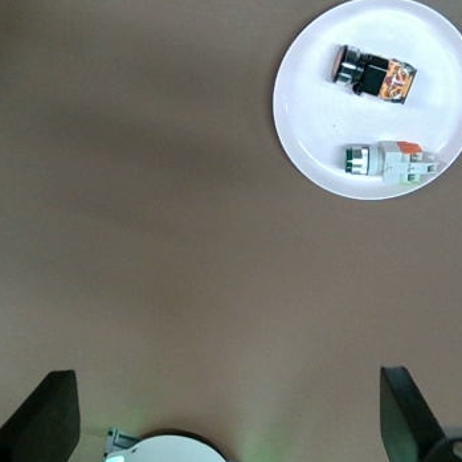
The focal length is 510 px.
Could you work out the full three-part move from my fingertips to the white plate near <319, 115> in cm? Count right and up and forward as positive.
[+6.8, +9.3, +33.1]
